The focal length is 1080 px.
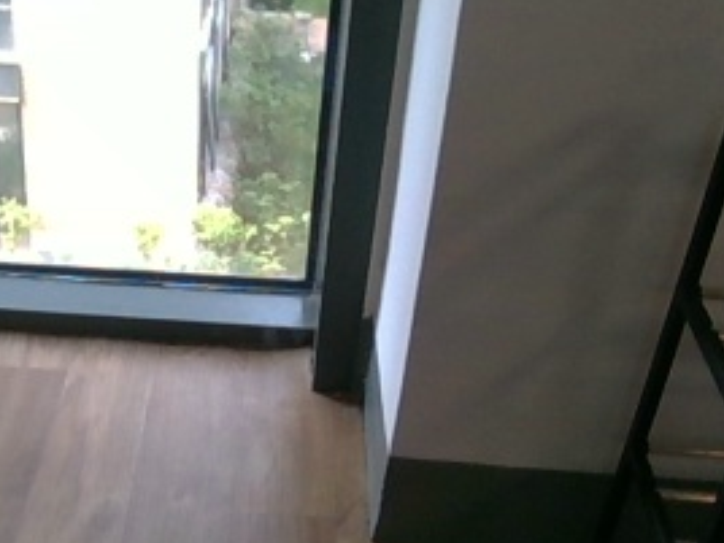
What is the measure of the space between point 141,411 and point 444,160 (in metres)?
0.48

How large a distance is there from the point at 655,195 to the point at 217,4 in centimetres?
55.5

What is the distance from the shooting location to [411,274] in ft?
2.68

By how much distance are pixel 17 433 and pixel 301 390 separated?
0.947 feet

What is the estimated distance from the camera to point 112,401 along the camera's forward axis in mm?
1067

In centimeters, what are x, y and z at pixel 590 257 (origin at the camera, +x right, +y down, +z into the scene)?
(15.1, -0.8, 75.6)

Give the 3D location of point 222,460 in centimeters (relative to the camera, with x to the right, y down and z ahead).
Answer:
(-13.1, 17.8, 99.9)

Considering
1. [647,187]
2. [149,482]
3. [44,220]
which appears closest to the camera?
[647,187]

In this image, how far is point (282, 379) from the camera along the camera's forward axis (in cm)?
111.7

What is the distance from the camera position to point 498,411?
82.8 cm

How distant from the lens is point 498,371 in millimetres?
808

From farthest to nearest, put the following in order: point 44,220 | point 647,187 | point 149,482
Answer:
point 44,220
point 149,482
point 647,187

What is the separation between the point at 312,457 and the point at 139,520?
6.97 inches

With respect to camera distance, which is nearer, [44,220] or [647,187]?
[647,187]

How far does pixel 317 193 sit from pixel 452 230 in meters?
0.49

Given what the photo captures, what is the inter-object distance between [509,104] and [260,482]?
44.9 cm

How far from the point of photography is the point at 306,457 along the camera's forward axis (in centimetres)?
101.1

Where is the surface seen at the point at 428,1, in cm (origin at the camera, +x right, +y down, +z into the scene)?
(4.7, -20.0, 82.3)

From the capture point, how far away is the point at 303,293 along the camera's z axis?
4.077ft

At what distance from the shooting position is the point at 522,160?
71.5 cm

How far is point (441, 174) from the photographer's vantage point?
721 mm

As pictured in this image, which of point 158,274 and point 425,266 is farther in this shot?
point 158,274
